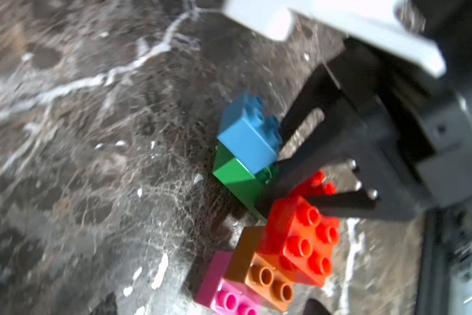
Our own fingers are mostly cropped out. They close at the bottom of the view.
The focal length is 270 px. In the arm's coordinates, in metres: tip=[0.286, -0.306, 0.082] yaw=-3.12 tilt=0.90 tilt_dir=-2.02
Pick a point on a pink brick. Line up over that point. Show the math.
Pink brick: at (225, 300)
Going straight down, the gripper lands at: (144, 288)
Offset right in the image ≈ 0.039 m
Offset up in the image ≈ -0.006 m
Image right, in the arm's axes = (cos(yaw), sin(yaw)) = (cos(-3.12), sin(-3.12)) = (-1.000, -0.022)
Image up, in the arm's axes = (-sin(yaw), cos(yaw)) = (0.022, -1.000)
Move = offset right × image right + offset up × image up = 0.039 × (-1.000, -0.022) + (-0.006) × (0.022, -1.000) = (-0.039, 0.005) m
Target = tip + move = (0.286, -0.306) + (-0.039, 0.005) = (0.247, -0.301) m
Length of the move = √((-0.039)² + 0.005²) = 0.039 m
Lined up before moving (within 0.02 m)? 0.039 ≥ 0.02, so no
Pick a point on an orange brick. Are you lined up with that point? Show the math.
Orange brick: at (259, 275)
Going straight down, the gripper lands at: (144, 288)
Offset right in the image ≈ 0.046 m
Offset up in the image ≈ 0.007 m
Image right, in the arm's axes = (cos(yaw), sin(yaw)) = (cos(-3.12), sin(-3.12)) = (-1.000, -0.022)
Image up, in the arm's axes = (-sin(yaw), cos(yaw)) = (0.022, -1.000)
Move = offset right × image right + offset up × image up = 0.046 × (-1.000, -0.022) + 0.007 × (0.022, -1.000) = (-0.046, -0.008) m
Target = tip + move = (0.286, -0.306) + (-0.046, -0.008) = (0.240, -0.314) m
Length of the move = √((-0.046)² + (-0.008)²) = 0.047 m
Lined up (within 0.02 m)? 0.047 ≥ 0.02, so no
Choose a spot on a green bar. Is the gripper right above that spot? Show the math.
Green bar: at (236, 174)
Going straight down, the gripper lands at: (144, 288)
Offset right in the image ≈ 0.044 m
Offset up in the image ≈ 0.059 m
Image right, in the arm's axes = (cos(yaw), sin(yaw)) = (cos(-3.12), sin(-3.12)) = (-1.000, -0.022)
Image up, in the arm's axes = (-sin(yaw), cos(yaw)) = (0.022, -1.000)
Move = offset right × image right + offset up × image up = 0.044 × (-1.000, -0.022) + 0.059 × (0.022, -1.000) = (-0.043, -0.060) m
Target = tip + move = (0.286, -0.306) + (-0.043, -0.060) = (0.243, -0.366) m
Length of the move = √((-0.043)² + (-0.060)²) = 0.074 m
Lined up (within 0.02 m)? 0.074 ≥ 0.02, so no
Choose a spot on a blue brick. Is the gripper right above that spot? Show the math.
Blue brick: at (250, 135)
Going straight down, the gripper lands at: (144, 288)
Offset right in the image ≈ 0.039 m
Offset up in the image ≈ 0.074 m
Image right, in the arm's axes = (cos(yaw), sin(yaw)) = (cos(-3.12), sin(-3.12)) = (-1.000, -0.022)
Image up, in the arm's axes = (-sin(yaw), cos(yaw)) = (0.022, -1.000)
Move = offset right × image right + offset up × image up = 0.039 × (-1.000, -0.022) + 0.074 × (0.022, -1.000) = (-0.037, -0.075) m
Target = tip + move = (0.286, -0.306) + (-0.037, -0.075) = (0.249, -0.381) m
Length of the move = √((-0.037)² + (-0.075)²) = 0.084 m
Lined up (within 0.02 m)? 0.084 ≥ 0.02, so no
